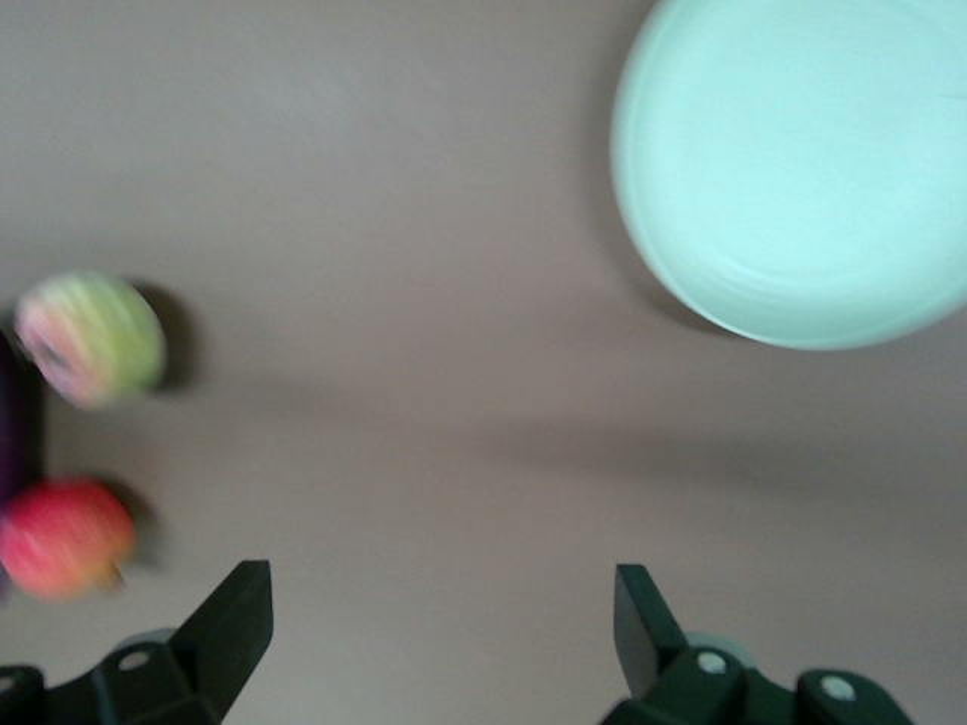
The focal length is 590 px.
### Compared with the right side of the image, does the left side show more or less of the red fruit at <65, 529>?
more

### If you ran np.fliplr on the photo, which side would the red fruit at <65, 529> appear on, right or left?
right

